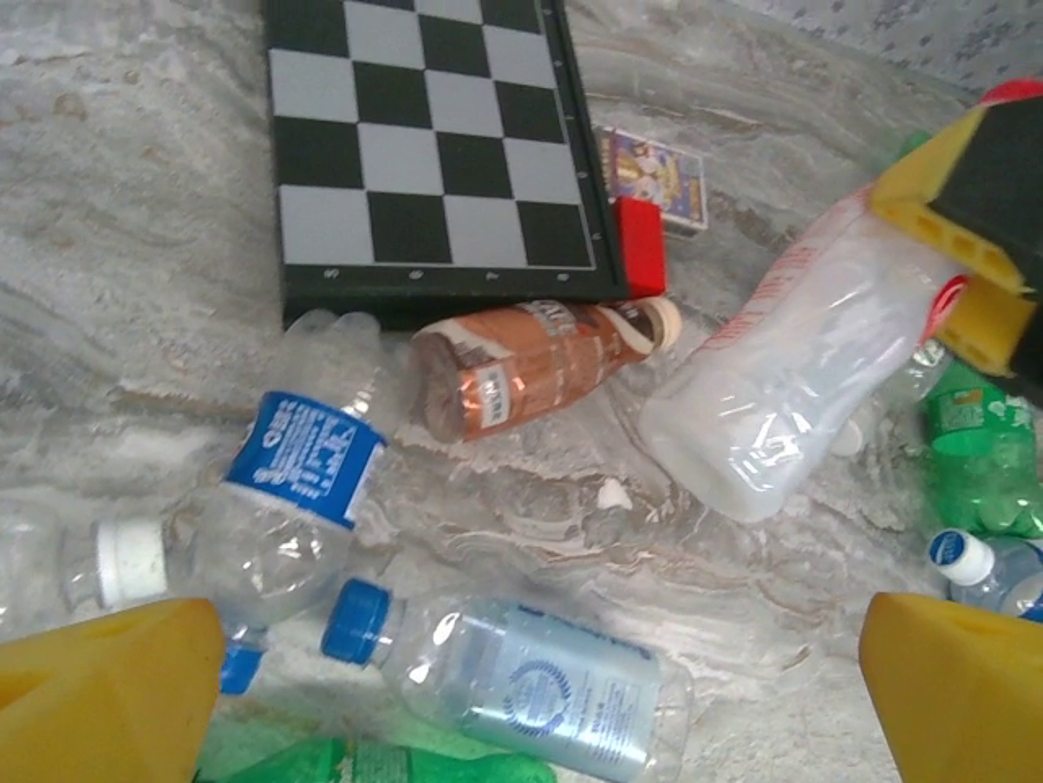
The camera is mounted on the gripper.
Camera distance of the red block at pixel (639,219)? Answer: 39.0 cm
Camera distance of the green bottle at pixel (313,759)? Answer: 23.4 cm
Camera distance of the checkerboard at pixel (440,172)? Answer: 33.3 cm
Camera distance of the brownish-orange bottle at pixel (497,367)? Answer: 28.7 cm
How wide is the brownish-orange bottle at pixel (497,367) from the gripper's point of view? Answer: 5.3 cm
Now find how far the checkerboard at pixel (440,172) is from the red block at pixel (639,219). Answer: 12.7 cm
